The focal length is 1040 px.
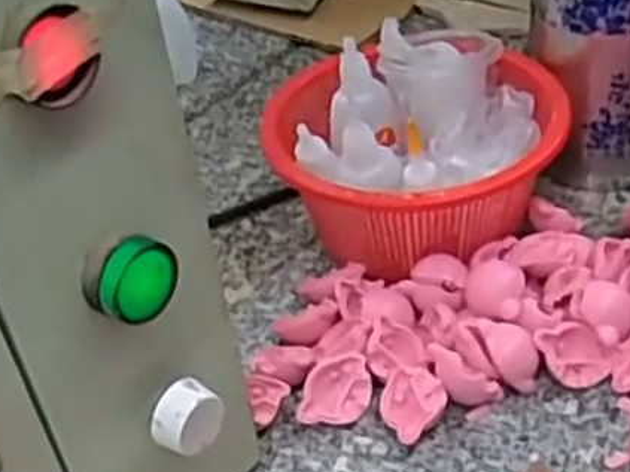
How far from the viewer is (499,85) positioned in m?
0.543

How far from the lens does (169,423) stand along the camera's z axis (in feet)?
1.172

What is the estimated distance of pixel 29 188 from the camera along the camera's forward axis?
11.55 inches

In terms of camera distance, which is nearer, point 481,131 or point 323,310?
point 323,310

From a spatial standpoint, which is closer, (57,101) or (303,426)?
(57,101)

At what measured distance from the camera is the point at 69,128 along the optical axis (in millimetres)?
298

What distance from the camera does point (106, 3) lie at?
295mm

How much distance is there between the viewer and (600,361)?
45.6cm

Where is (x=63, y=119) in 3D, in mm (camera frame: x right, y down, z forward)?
(-72, -33, 294)

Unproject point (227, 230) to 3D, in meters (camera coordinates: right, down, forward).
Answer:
(-0.050, -0.003, 0.584)

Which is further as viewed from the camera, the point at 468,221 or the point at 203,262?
the point at 468,221

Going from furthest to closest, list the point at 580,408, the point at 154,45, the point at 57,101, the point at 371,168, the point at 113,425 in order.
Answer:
the point at 371,168
the point at 580,408
the point at 113,425
the point at 154,45
the point at 57,101

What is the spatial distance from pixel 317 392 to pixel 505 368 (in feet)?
0.273

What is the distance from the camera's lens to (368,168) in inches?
19.72

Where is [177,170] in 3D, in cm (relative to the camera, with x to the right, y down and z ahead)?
(-4.5, -2.2, 34.1)

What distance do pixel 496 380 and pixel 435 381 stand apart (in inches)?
1.07

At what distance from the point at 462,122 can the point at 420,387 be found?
0.153 m

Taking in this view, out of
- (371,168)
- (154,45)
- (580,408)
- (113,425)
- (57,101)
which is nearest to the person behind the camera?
(57,101)

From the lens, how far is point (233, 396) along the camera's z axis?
0.404 metres

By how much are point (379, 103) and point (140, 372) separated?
251 mm

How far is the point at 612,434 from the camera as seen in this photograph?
0.437 meters

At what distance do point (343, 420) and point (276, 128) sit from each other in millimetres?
150

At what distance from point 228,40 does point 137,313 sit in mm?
468
